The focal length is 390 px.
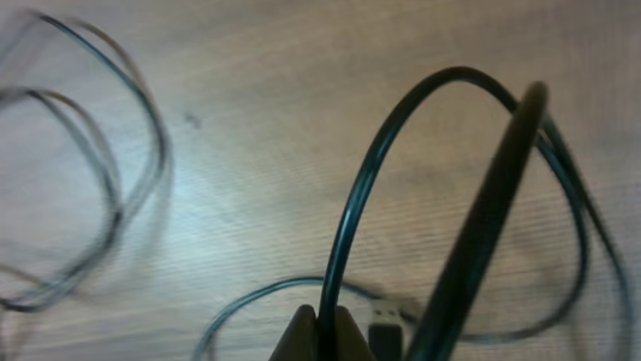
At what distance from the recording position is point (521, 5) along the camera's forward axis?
17.3 cm

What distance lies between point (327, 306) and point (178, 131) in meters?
0.16

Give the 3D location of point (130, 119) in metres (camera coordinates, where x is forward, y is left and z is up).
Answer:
(0.225, 0.110, 0.035)

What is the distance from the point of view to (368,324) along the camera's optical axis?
18.6 cm

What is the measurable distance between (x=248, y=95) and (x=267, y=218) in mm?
65

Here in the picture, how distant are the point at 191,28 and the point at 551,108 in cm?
18.7

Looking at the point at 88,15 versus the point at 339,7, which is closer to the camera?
the point at 339,7

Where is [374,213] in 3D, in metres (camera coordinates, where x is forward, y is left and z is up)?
(0.187, -0.026, -0.016)

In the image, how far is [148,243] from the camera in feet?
0.72

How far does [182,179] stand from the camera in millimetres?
215

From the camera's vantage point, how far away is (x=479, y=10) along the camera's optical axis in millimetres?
178

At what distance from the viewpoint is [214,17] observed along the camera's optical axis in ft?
0.70

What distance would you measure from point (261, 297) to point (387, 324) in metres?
0.07

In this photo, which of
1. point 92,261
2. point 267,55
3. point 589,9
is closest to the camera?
point 589,9

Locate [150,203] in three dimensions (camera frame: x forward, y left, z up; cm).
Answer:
(22.0, 9.5, -1.3)

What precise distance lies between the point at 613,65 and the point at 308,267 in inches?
6.43

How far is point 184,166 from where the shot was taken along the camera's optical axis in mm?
215

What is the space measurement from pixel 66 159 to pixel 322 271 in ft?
0.56

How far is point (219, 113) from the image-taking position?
211 millimetres

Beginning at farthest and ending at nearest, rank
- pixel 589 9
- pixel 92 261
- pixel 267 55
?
pixel 92 261
pixel 267 55
pixel 589 9

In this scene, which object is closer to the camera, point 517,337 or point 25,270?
point 517,337

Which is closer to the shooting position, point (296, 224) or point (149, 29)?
point (296, 224)

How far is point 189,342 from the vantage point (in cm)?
21.0
